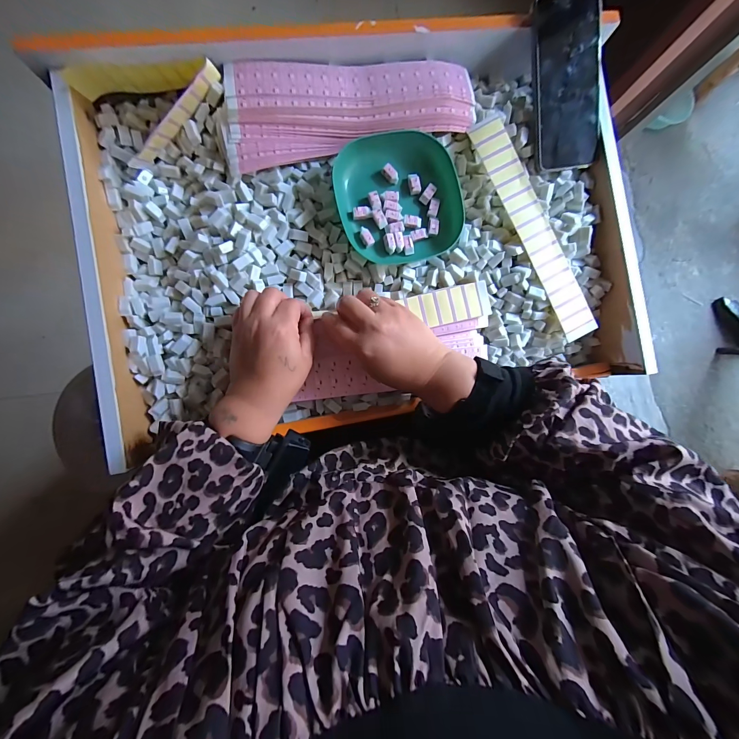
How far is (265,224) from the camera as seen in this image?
1.127 ft

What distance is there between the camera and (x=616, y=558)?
7.20 inches

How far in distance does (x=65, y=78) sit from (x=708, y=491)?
672mm

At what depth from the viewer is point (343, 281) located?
14.69 inches

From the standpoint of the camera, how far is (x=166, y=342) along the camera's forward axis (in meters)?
0.337

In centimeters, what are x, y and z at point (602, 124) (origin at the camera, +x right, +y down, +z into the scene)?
(26.5, -27.9, 36.4)

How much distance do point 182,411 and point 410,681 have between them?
314 millimetres

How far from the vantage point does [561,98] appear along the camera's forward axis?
35.9cm

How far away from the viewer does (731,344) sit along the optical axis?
42.75 inches

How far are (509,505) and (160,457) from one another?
0.267 m

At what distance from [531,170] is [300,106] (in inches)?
10.74

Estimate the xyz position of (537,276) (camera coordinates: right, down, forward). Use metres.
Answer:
(0.194, -0.107, 0.372)

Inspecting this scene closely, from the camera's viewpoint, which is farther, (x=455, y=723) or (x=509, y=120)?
(x=509, y=120)

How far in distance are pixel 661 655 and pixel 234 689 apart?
7.64 inches

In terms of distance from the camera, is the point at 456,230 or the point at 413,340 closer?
the point at 413,340

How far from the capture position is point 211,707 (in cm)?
14.6

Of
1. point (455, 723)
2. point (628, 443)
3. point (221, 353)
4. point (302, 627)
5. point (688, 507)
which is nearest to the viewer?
point (455, 723)

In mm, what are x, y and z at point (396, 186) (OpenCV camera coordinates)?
(31, -212, 370)

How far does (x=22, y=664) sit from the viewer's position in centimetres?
21.5

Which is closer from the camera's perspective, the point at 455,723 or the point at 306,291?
the point at 455,723

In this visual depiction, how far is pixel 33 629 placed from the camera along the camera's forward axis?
215 millimetres

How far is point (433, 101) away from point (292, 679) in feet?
1.619

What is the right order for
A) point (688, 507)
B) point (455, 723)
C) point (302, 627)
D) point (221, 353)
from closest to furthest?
point (455, 723) → point (302, 627) → point (688, 507) → point (221, 353)
